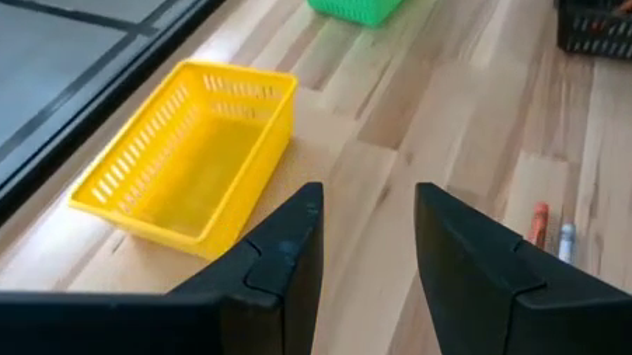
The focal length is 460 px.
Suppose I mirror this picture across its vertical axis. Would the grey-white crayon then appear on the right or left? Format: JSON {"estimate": "left"}
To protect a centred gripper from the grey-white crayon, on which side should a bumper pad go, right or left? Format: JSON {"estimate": "right"}
